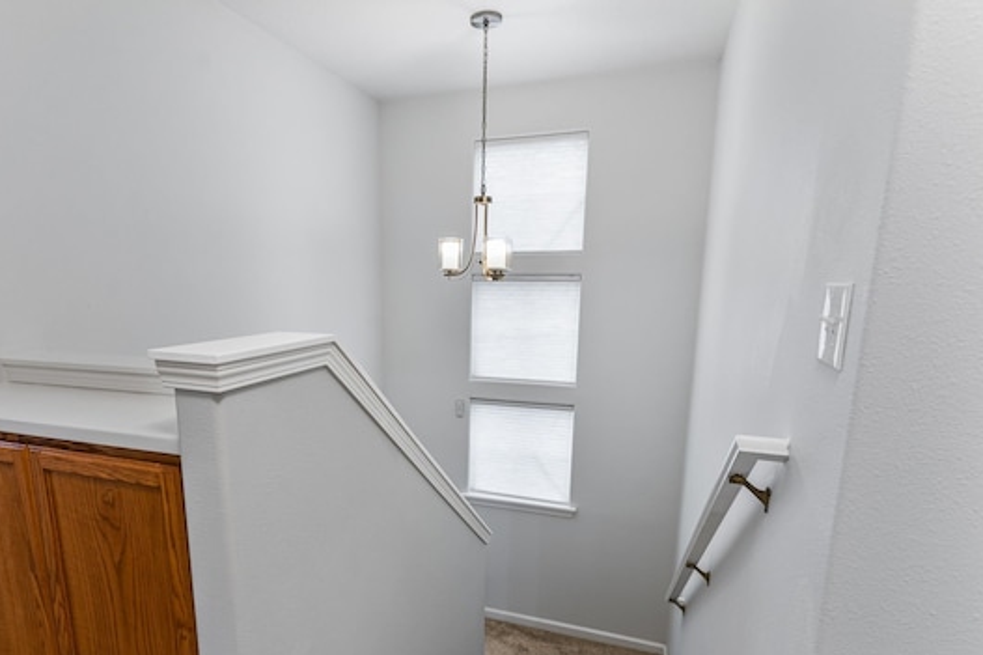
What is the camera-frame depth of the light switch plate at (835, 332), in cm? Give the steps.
Edge pixels: (840, 282), (828, 366)
Real span across the line of sight ≈ 13.7 cm
Span in pixels = √((840 - 828)² + (366 - 282)²) = 85 px
Focal length ≈ 590 px
Distance from the camera = focal length × real span / span in pixels = 590 × 13.7 / 85 = 95.1 cm
